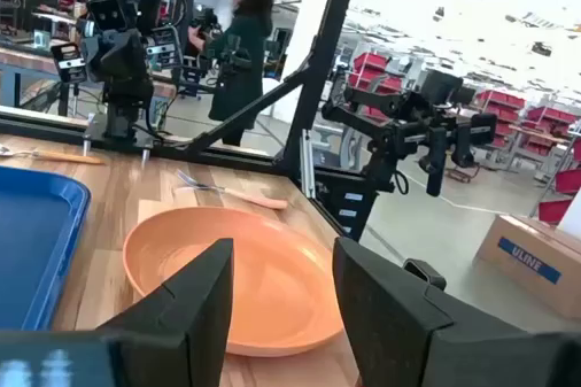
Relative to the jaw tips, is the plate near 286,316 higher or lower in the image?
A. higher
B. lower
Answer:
B
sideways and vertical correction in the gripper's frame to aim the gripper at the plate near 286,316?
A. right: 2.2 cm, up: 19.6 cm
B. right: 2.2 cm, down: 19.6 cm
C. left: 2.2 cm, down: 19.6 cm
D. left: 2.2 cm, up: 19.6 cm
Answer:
B
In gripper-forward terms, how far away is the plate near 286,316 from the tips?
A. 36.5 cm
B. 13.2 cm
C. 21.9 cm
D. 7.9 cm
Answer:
C
